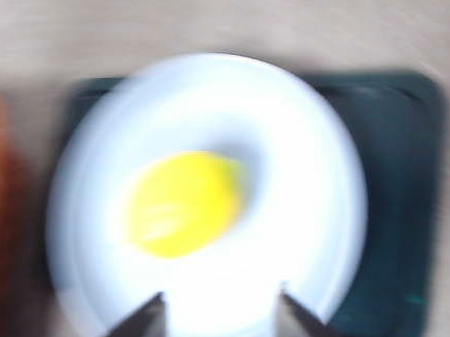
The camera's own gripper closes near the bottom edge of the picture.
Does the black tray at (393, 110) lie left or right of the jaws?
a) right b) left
a
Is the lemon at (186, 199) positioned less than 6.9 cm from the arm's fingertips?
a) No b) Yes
a
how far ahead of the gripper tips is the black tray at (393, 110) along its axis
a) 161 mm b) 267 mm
a
